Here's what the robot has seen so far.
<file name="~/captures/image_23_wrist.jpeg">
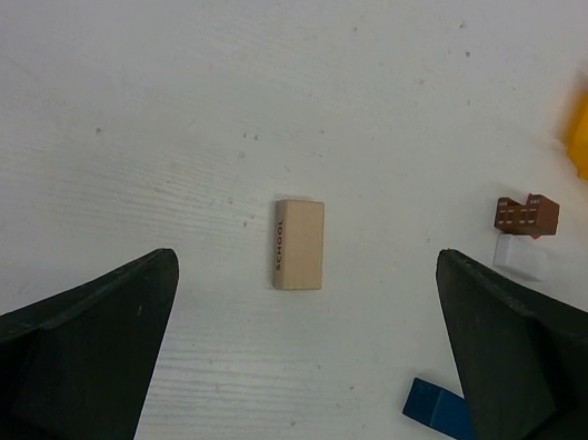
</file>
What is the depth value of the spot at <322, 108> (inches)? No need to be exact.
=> approx. 12 in
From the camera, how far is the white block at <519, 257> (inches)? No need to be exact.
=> approx. 15 in
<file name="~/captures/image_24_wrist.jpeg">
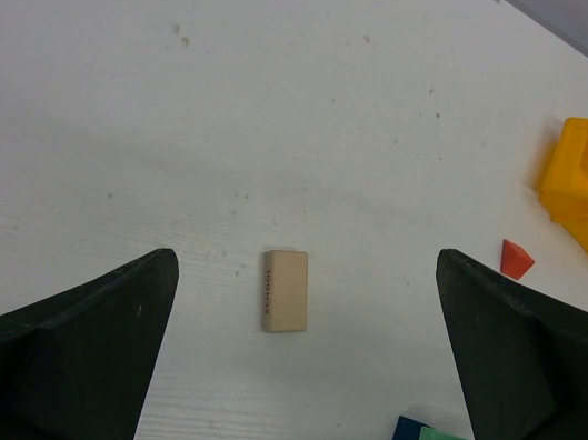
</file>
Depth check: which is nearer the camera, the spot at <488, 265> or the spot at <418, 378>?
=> the spot at <418, 378>
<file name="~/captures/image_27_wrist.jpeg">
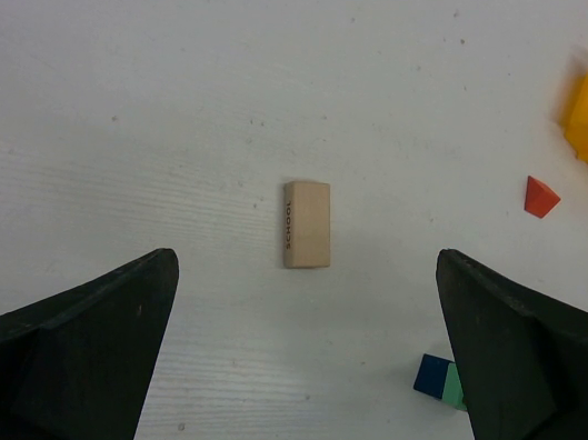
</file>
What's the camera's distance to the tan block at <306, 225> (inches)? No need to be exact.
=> approx. 12 in
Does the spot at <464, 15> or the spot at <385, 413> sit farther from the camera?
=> the spot at <464, 15>
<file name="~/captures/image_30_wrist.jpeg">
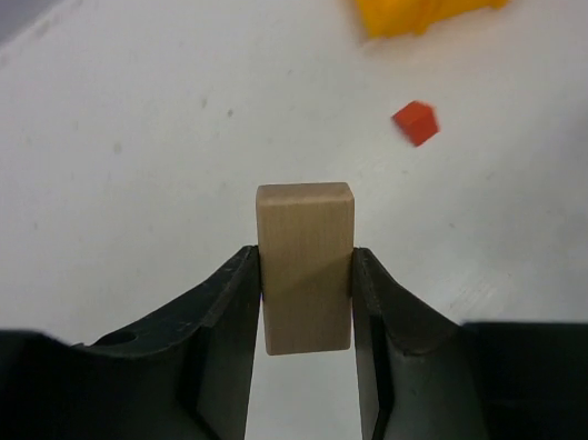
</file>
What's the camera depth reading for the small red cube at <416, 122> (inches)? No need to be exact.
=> approx. 15 in
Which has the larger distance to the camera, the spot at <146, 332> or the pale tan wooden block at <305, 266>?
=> the pale tan wooden block at <305, 266>
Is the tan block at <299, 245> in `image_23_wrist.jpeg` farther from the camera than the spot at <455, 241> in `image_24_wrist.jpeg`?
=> no
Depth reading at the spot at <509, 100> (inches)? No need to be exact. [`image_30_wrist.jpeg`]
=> approx. 16 in
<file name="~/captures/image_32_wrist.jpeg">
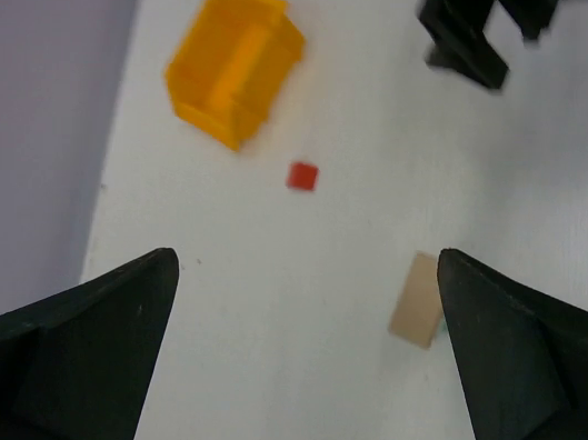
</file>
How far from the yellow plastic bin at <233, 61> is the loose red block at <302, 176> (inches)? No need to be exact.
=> approx. 8 in
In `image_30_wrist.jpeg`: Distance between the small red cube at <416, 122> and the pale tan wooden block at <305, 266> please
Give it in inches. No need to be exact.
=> approx. 12 in
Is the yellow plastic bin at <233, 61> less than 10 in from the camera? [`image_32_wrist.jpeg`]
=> no
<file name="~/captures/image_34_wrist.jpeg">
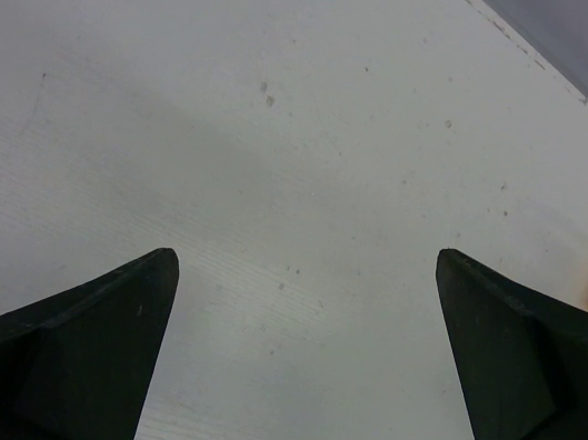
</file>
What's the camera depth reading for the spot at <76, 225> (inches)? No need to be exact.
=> approx. 10 in
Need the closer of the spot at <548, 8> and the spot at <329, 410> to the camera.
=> the spot at <329, 410>
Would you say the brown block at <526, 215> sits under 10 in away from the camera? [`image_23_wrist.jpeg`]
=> no
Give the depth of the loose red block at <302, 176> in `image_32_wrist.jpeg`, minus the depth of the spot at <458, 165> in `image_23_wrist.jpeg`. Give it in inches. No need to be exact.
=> 6 in
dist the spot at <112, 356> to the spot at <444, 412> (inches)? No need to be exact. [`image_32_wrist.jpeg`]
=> approx. 16 in
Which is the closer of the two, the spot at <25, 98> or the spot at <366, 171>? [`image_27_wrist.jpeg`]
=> the spot at <25, 98>
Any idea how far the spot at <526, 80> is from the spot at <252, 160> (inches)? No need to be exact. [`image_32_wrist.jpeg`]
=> approx. 13 in
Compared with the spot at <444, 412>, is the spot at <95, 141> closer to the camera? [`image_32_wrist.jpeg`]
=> no
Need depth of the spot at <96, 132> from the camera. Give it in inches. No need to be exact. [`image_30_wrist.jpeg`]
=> approx. 16 in
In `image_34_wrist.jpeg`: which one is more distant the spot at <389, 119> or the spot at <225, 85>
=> the spot at <389, 119>
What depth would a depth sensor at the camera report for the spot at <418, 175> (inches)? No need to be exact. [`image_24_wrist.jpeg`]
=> approx. 16 in
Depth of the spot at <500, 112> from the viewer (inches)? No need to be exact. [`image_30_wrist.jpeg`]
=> approx. 16 in
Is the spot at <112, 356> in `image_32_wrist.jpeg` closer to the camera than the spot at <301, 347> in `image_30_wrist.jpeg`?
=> yes
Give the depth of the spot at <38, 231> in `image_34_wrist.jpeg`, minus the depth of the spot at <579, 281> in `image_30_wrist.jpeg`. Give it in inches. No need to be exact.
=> -5 in
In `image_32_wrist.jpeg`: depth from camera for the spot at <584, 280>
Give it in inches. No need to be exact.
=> approx. 15 in
